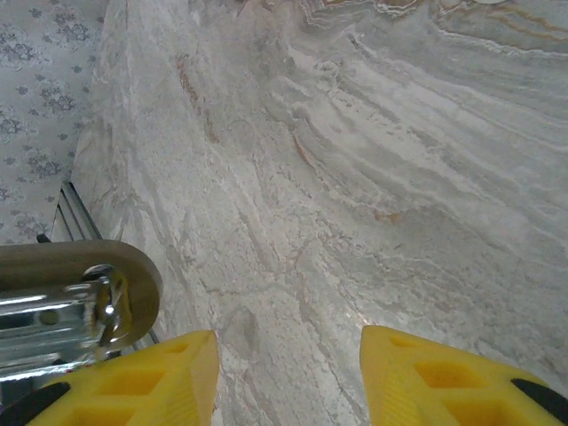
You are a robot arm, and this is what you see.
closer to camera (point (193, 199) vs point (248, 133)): point (248, 133)
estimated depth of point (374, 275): 14.2 cm
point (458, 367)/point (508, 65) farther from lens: point (508, 65)
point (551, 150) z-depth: 10.2 cm
